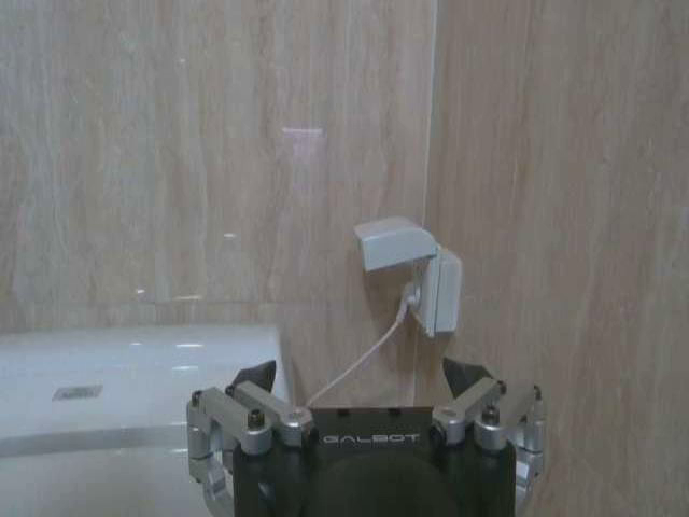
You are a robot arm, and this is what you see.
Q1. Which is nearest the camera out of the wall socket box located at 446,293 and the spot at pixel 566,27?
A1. The nearer one is the spot at pixel 566,27.

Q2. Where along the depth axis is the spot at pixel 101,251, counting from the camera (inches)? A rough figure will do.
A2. It's roughly 22 in from the lens.

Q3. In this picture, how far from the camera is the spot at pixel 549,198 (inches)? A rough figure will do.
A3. About 14 in.

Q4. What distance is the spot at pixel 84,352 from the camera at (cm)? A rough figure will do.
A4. It's roughly 43 cm from the lens.

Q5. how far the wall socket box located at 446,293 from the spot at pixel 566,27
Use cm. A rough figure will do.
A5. Roughly 29 cm.

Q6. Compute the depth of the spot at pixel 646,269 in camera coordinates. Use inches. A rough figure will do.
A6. That's 10 in.

